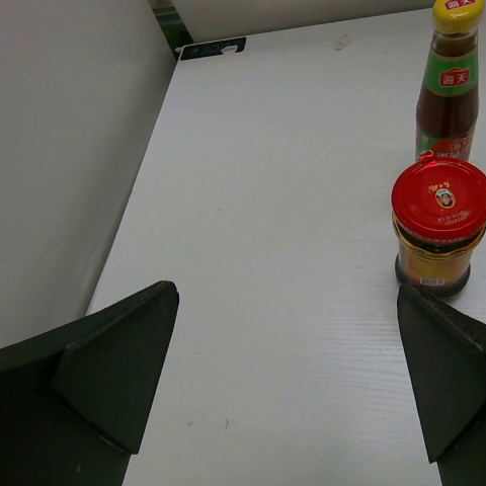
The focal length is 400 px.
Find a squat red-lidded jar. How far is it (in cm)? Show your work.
Pixel: (442, 196)
Edges: (393, 209), (481, 238)
Span in pixels = sqrt((481 - 393)**2 + (238 - 209)**2) = 93 px
Actual span ~ 6.2 cm
Distance from the camera = focal length * actual span / span in pixels = 400 * 6.2 / 93 = 26.7 cm
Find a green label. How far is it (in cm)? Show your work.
Pixel: (452, 76)
Edges: (425, 72), (477, 72)
Span in pixels = 477 - 425 = 52 px
Actual span ~ 3.8 cm
Distance from the camera = focal length * actual span / span in pixels = 400 * 3.8 / 52 = 29.2 cm
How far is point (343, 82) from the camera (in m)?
0.53
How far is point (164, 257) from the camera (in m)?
0.46
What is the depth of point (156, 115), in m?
0.63
